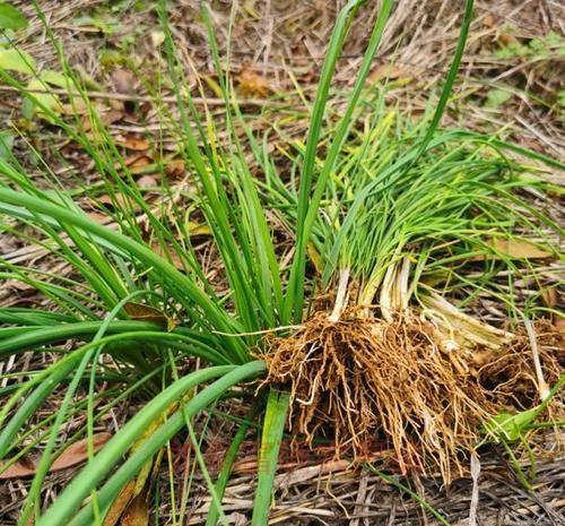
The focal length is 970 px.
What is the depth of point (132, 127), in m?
1.151
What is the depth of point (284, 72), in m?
1.228
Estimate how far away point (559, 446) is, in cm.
76.2
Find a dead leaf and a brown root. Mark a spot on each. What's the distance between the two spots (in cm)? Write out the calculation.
Dead leaf: pixel (519, 248), depth ≈ 92.2 cm
Brown root: pixel (380, 390), depth ≈ 73.6 cm
Gap across the image ≈ 18.8 cm
Depth gap = 92.2 - 73.6 = 18.6 cm
Distance = √(gap across the image² + depth gap²) = √(18.8² + 18.6²) = 26.4 cm
